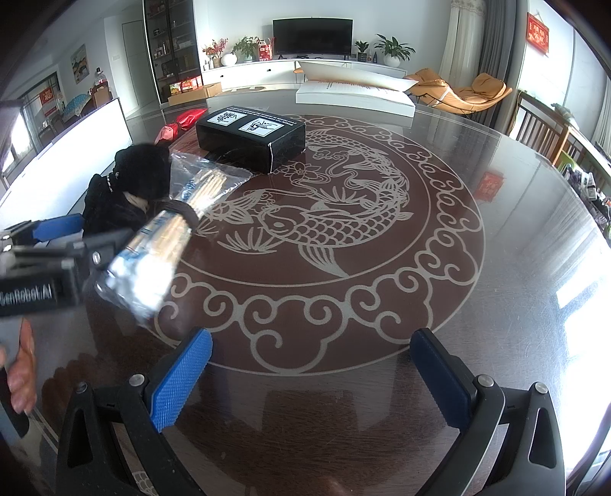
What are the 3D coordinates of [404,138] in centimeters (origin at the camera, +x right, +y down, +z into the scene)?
(12.6, -16.3, 26.0)

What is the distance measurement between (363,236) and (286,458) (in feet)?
0.46

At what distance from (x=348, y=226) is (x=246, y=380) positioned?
117 millimetres

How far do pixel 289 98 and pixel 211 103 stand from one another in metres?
0.17

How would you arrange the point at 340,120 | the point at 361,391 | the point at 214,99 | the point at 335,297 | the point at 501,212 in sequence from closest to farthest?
the point at 361,391 < the point at 335,297 < the point at 501,212 < the point at 340,120 < the point at 214,99

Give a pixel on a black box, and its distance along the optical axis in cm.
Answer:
(252, 134), 17.9 cm

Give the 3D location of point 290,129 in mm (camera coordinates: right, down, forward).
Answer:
(-17, -120, 188)

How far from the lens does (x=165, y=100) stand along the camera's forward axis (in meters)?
2.26

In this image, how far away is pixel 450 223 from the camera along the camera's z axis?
16.7 centimetres

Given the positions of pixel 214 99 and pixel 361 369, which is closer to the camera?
pixel 361 369

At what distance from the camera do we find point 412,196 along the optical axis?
184mm

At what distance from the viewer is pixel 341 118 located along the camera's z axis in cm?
29.5

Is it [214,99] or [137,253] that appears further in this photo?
[214,99]

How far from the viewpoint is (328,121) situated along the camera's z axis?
0.28 meters

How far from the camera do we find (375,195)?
7.21 inches

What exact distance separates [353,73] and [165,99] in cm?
345.9

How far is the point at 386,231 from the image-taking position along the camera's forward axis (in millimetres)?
160

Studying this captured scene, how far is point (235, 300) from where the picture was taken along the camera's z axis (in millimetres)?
129

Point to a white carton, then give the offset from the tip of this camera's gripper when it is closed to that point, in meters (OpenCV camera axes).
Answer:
[355,94], offset (0.076, -0.318, 0.185)
